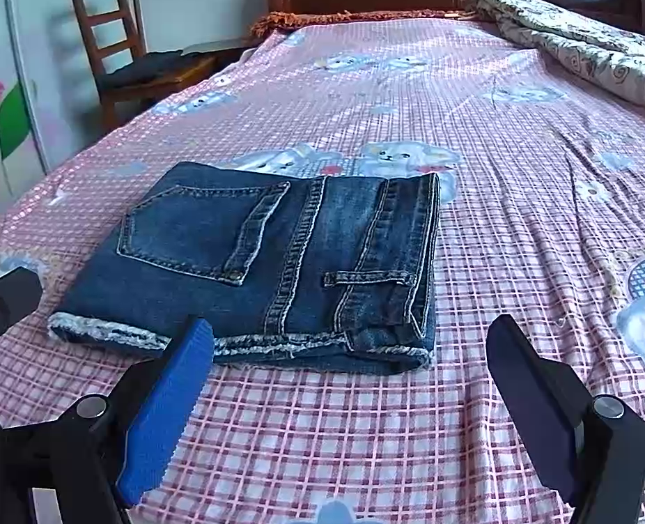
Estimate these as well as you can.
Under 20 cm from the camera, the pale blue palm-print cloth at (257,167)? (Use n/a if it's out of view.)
n/a
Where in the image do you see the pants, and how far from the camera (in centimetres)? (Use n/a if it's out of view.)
(268,261), 30 cm
